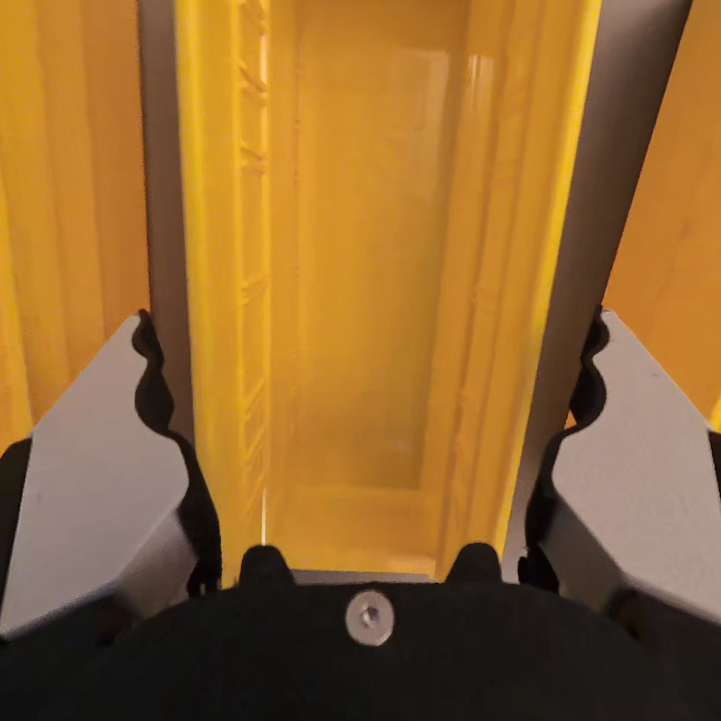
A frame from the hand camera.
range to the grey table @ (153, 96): 19.5 cm
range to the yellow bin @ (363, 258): 21.9 cm
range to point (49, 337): 14.4 cm
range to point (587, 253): 21.5 cm
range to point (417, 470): 25.9 cm
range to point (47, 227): 13.8 cm
